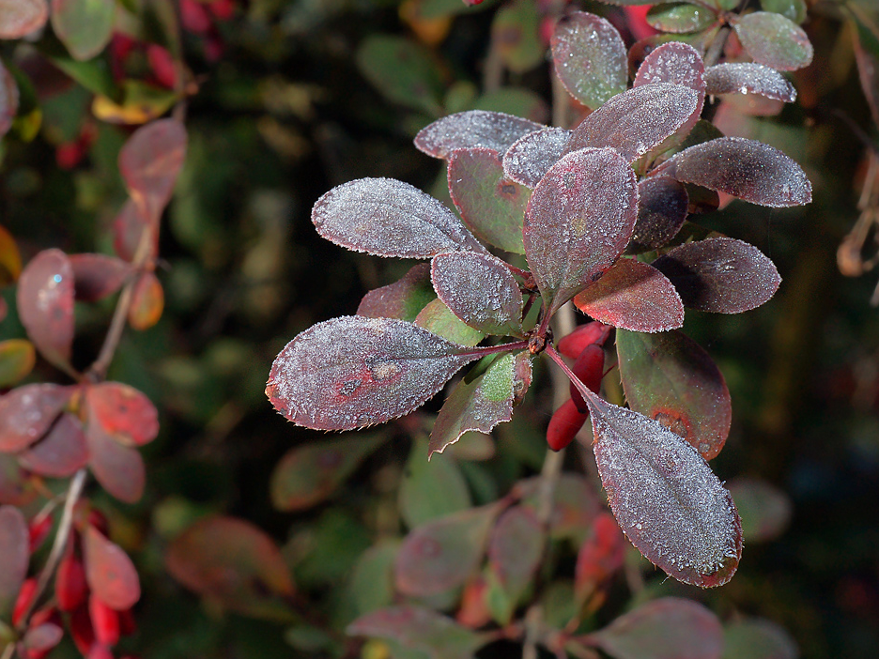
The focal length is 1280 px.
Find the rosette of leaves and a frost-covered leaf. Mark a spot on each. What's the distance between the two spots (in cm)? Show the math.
Rosette of leaves: pixel (556, 260), depth ≈ 18.6 cm
Frost-covered leaf: pixel (389, 221), depth ≈ 20.0 cm
Difference across the image ≈ 2.5 cm
Depth difference = 20.0 − 18.6 = 1.4 cm
Straight-line distance = √(difference across the image² + depth difference²) = √(2.5² + 1.4²) = 2.9 cm
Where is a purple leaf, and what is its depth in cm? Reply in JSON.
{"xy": [360, 373], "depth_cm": 18.4}
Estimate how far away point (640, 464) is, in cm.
18.3
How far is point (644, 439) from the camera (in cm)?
18.5
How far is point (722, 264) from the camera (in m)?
0.20
